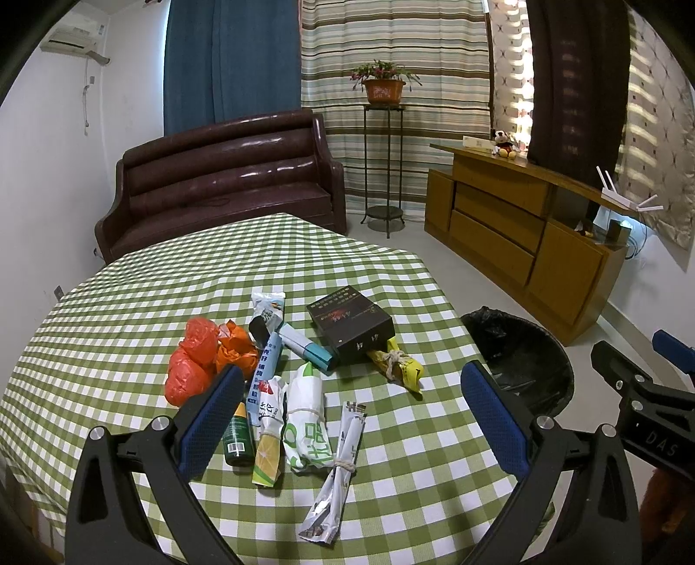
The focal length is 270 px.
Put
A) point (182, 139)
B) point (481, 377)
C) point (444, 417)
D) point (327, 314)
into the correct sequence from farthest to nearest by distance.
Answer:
point (182, 139) > point (327, 314) > point (444, 417) > point (481, 377)

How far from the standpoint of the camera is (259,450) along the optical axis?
0.15 meters

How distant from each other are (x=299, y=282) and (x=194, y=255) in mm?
299

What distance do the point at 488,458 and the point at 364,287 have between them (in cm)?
24.4

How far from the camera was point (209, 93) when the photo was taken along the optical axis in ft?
5.03

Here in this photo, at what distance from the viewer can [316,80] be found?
1.75m

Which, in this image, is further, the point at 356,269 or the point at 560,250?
the point at 560,250

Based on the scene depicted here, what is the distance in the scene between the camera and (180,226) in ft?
4.66

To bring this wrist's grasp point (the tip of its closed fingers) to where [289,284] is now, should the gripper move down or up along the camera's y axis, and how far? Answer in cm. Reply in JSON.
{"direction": "up", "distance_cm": 4.5}

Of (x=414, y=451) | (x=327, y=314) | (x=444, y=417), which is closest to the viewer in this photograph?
(x=414, y=451)

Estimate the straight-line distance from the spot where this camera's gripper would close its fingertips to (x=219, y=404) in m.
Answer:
0.07

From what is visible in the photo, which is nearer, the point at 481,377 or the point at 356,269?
the point at 481,377

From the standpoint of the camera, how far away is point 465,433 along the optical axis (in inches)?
6.88

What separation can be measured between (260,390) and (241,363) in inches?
1.56

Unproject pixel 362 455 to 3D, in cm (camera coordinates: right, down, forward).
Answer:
(0.8, 12.1, 17.0)

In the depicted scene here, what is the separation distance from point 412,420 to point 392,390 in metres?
0.03

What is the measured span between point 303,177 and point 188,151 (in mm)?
1020

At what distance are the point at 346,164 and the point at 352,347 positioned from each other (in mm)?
2203

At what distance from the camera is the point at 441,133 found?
1.71m

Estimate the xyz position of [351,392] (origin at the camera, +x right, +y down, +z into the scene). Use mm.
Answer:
(0, 87, 218)

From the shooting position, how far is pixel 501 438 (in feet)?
0.22

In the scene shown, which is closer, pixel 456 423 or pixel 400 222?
pixel 456 423

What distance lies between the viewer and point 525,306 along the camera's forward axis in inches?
45.10

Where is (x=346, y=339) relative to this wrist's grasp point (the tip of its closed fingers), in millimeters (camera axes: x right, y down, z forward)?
(-4, 4, 86)

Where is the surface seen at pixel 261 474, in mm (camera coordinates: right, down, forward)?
(-60, 122, 140)

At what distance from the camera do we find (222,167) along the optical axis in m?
1.80

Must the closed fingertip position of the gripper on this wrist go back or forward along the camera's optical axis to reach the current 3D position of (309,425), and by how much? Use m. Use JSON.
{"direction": "forward", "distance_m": 0.036}
